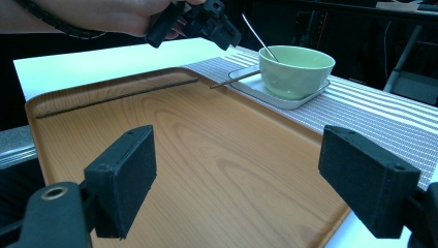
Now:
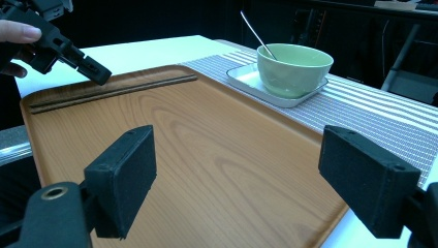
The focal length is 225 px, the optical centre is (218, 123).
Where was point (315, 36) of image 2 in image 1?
[317, 38]
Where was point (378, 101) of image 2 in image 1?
[380, 102]
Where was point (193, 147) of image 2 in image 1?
[196, 149]
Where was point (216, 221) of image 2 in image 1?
[219, 223]
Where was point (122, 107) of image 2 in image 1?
[125, 110]
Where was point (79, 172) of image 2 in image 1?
[83, 174]
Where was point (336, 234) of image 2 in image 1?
[339, 235]
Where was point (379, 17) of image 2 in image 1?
[381, 18]
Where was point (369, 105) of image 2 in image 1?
[371, 107]
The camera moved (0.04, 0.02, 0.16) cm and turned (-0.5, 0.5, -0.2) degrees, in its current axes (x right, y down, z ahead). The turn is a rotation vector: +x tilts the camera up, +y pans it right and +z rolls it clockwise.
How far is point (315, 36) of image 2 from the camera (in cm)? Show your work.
Match in image 1: (317, 38)
Lens distortion: small
Corrected for the turn = (317, 38) rotated by (0.5, -0.5, 0.2) degrees = (315, 36)
Parallax in x = 315 - 315 = 0 px, too small to triangulate
Depth ~ 188.8 cm
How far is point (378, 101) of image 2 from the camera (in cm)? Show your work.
Match in image 1: (380, 102)
Lens distortion: small
Corrected for the turn = (380, 102) rotated by (0.5, -0.5, 0.2) degrees = (377, 101)
Parallax in x = 377 - 378 = -1 px, too small to triangulate
Depth ~ 38.4 cm
